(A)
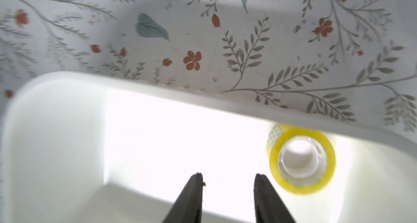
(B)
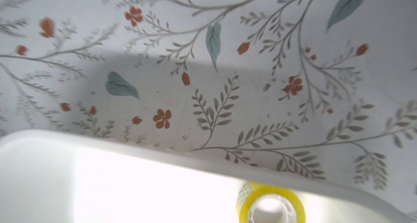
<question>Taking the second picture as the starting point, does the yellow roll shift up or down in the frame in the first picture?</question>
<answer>up</answer>
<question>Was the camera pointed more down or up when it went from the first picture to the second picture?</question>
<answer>up</answer>
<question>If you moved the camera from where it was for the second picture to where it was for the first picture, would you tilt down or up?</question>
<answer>down</answer>
